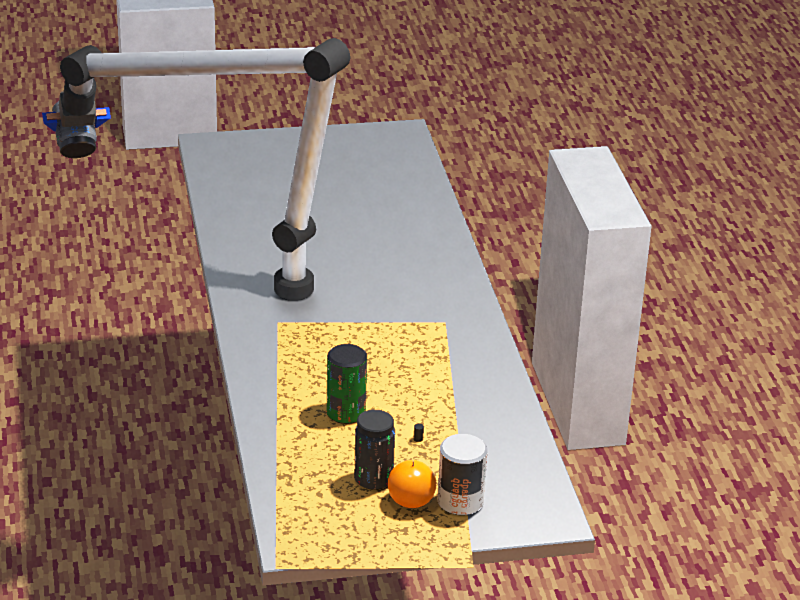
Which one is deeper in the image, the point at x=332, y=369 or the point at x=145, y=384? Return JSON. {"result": "point at x=145, y=384"}
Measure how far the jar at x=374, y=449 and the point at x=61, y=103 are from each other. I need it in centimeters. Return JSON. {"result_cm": 100}
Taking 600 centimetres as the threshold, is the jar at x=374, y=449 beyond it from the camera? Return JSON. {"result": false}
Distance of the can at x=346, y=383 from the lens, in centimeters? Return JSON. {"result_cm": 331}
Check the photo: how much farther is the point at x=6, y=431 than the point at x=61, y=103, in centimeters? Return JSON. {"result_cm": 93}
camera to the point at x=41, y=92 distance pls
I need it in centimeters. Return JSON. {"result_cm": 603}
